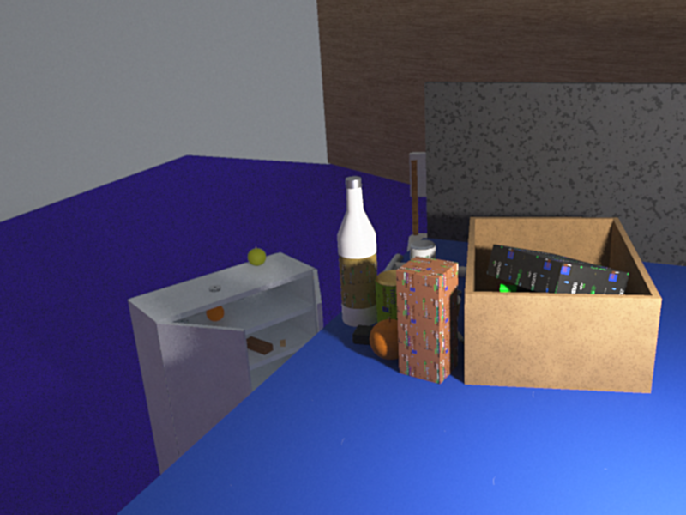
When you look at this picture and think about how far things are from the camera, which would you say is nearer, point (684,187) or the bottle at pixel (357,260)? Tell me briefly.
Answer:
The bottle at pixel (357,260), it seems.
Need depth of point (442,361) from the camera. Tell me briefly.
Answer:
Its depth is about 4.0 feet.
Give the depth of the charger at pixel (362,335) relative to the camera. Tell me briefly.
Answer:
I'd estimate 4.4 feet.
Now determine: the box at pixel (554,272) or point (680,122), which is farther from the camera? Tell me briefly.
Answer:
It would be point (680,122).
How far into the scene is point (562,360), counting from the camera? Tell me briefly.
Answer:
Approximately 3.8 feet.
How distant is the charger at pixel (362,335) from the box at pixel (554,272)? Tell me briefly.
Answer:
About 1.2 feet apart.
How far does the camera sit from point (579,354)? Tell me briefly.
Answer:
It's about 3.8 feet away.
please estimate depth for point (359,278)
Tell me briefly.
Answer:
Estimated at 4.6 feet.
